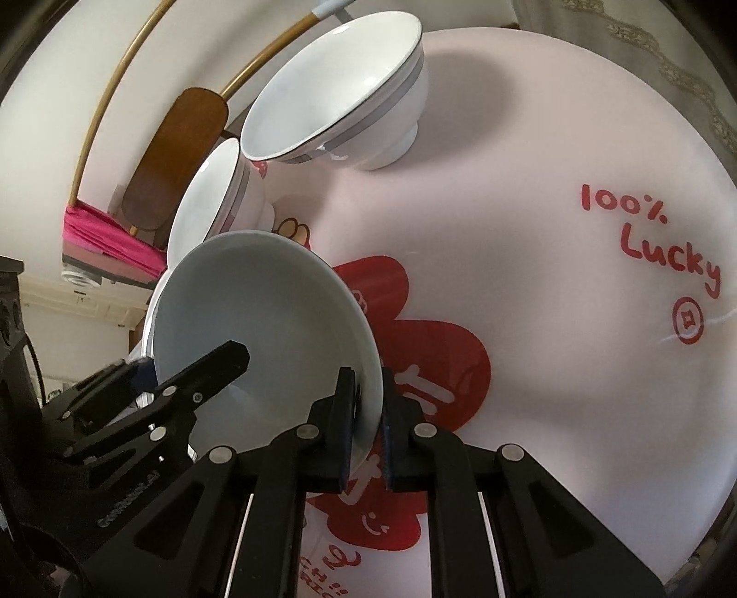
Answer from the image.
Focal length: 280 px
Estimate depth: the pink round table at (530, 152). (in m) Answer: The depth is 0.115 metres.
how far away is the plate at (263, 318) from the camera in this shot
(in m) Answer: 0.142 metres from the camera.
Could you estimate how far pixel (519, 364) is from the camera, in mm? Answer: Around 106 millimetres.
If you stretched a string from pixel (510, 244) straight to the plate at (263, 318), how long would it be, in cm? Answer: They're about 12.6 centimetres apart.
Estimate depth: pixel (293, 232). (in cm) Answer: Roughly 19.5 centimetres.
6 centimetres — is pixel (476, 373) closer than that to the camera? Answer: no
